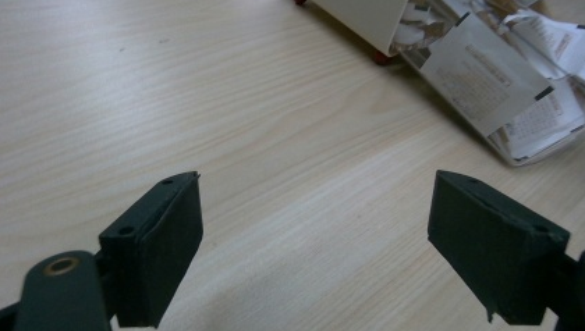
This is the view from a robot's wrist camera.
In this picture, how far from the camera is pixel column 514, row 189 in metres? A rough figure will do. ~0.19 m.
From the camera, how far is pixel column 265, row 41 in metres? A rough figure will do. ~0.27 m.
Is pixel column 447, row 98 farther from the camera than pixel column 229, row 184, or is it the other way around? Pixel column 447, row 98.
